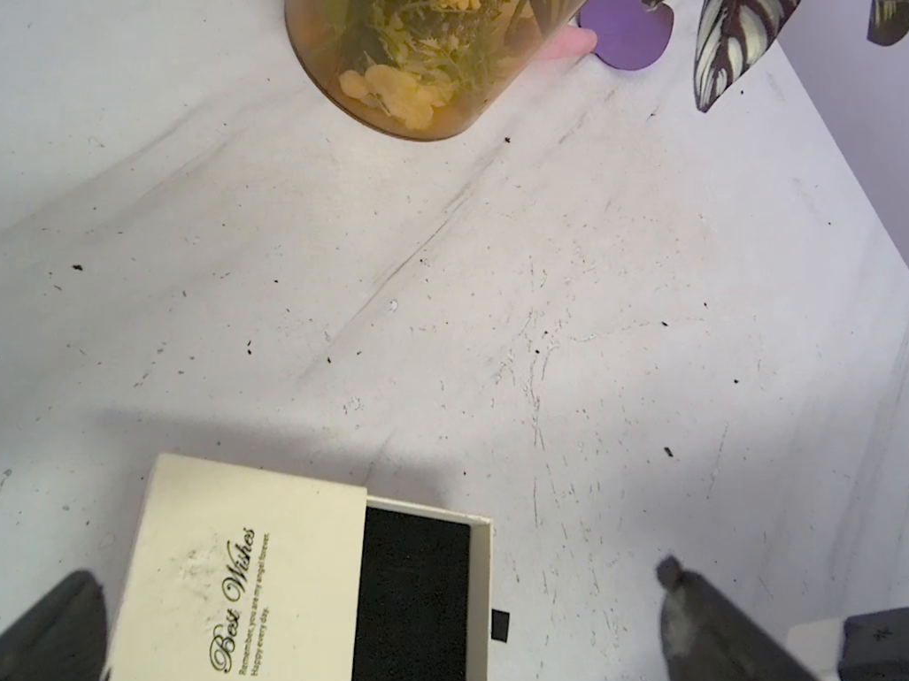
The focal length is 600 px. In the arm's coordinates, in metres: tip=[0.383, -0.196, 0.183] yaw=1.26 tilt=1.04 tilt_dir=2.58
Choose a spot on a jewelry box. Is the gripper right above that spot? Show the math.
Jewelry box: pixel (237, 591)
Where the gripper would land: (239, 620)
Gap right in the picture ≈ -0.002 m
Gap up in the picture ≈ 0.008 m
Picture right, in the arm's axes = (cos(yaw), sin(yaw)) = (cos(1.26), sin(1.26)) = (0.306, 0.952)
Picture up, in the arm's axes = (-sin(yaw), cos(yaw)) = (-0.952, 0.306)
Move = gap right × picture right + gap up × picture up = -0.002 × (0.306, 0.952) + 0.008 × (-0.952, 0.306) = (-0.008, 0.001) m
New position = tip + move = (0.383, -0.196) + (-0.008, 0.001) = (0.375, -0.195) m
Length of the move = √((-0.008)² + 0.001²) = 0.008 m
Lined up (within 0.02 m)? 0.008 < 0.02, so yes
